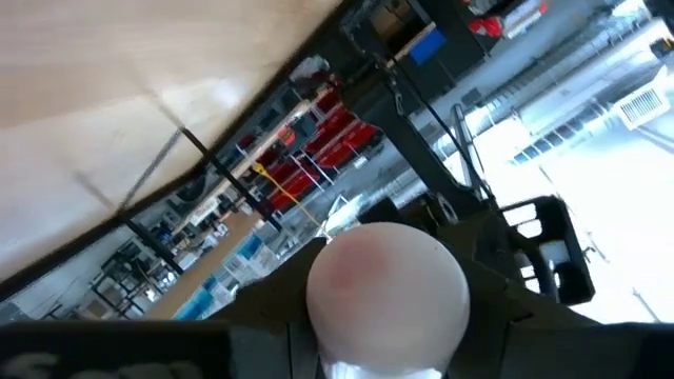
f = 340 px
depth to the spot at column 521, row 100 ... 4.31 m
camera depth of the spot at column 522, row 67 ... 4.38 m
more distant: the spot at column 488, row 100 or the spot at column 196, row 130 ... the spot at column 488, row 100
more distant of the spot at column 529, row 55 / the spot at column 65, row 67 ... the spot at column 529, row 55
